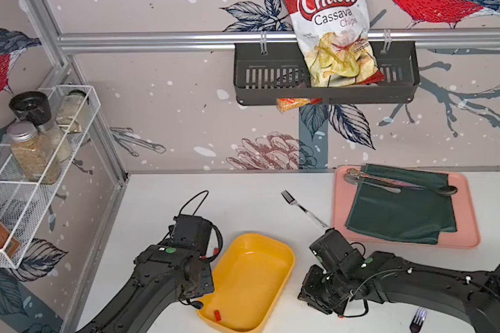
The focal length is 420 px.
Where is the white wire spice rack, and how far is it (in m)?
(35, 152), 0.729 m
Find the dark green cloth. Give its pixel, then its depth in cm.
(417, 216), 112.4 cm
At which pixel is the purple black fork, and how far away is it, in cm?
(421, 316), 92.9 cm
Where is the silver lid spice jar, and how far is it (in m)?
(30, 157), 0.730 m
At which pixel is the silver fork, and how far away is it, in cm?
(286, 196), 116.6 cm
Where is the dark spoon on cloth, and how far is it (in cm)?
(378, 181), 120.9 cm
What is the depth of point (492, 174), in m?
1.235
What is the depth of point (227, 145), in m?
1.230
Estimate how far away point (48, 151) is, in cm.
76.2
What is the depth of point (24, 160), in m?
0.733
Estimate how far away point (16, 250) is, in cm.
68.0
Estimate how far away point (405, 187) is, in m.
1.194
